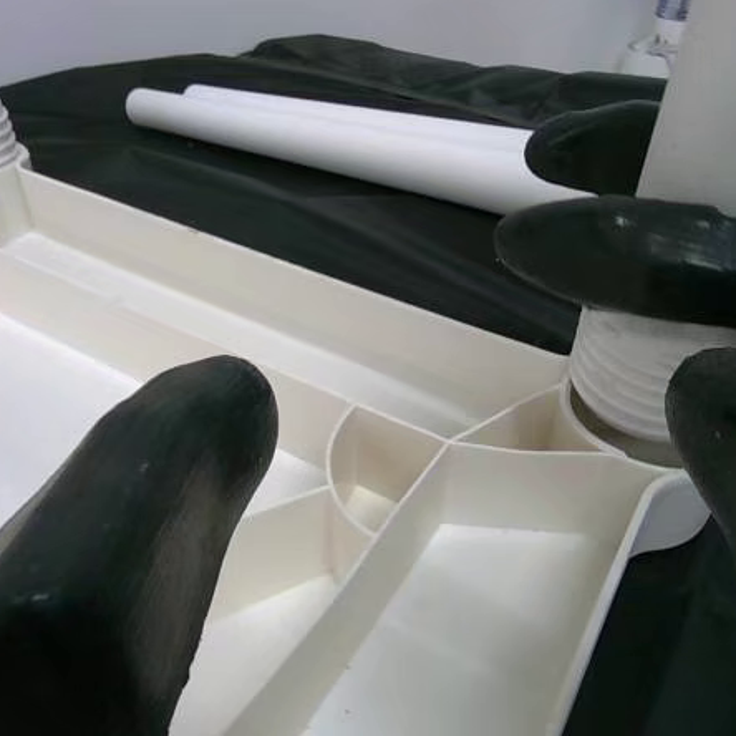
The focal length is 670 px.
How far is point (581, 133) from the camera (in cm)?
19.2
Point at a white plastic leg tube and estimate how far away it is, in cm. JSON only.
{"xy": [400, 151], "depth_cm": 45.2}
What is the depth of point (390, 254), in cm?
39.0
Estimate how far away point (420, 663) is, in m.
0.188
